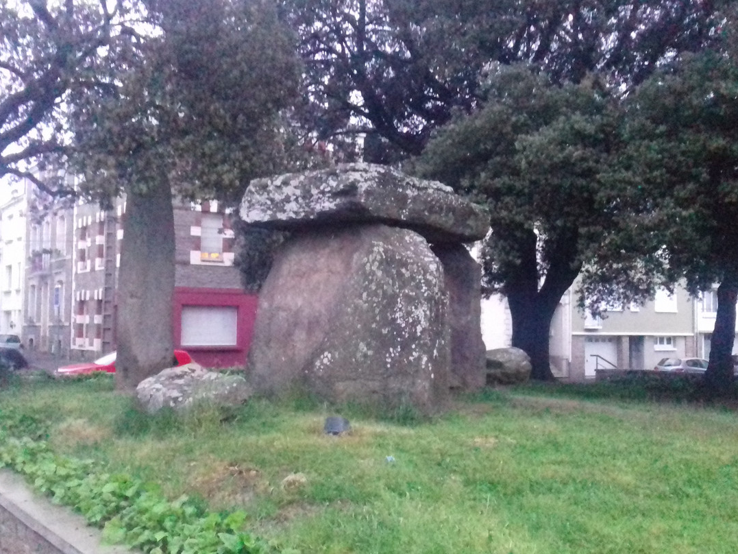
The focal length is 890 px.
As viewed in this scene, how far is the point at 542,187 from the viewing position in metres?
13.5

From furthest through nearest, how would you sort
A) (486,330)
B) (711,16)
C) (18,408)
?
(486,330), (711,16), (18,408)

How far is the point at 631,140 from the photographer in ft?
41.1

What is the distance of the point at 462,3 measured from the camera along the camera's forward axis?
53.0ft

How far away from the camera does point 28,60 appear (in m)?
11.9

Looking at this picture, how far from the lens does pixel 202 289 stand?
3056 centimetres

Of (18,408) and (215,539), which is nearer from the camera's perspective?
(215,539)

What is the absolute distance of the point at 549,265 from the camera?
18.2 metres

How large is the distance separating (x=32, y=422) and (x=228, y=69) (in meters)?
5.36

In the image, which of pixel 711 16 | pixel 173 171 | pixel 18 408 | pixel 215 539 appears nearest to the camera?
pixel 215 539

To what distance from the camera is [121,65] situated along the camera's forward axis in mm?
11845

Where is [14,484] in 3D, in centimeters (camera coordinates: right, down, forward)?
(-292, 171, 736)

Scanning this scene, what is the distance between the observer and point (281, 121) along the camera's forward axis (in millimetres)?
13274

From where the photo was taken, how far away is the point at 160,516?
18.3ft

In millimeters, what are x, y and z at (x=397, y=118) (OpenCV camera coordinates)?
(593, -3267, 18406)

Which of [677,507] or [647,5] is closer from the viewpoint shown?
[677,507]

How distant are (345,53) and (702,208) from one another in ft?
27.4

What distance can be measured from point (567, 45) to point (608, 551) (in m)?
13.1

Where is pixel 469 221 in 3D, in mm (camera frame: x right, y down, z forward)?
(1243, -681, 11031)

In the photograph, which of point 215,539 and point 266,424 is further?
point 266,424

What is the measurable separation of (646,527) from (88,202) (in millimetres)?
9362

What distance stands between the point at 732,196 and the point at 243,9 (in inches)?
276

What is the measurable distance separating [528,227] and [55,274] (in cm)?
3011
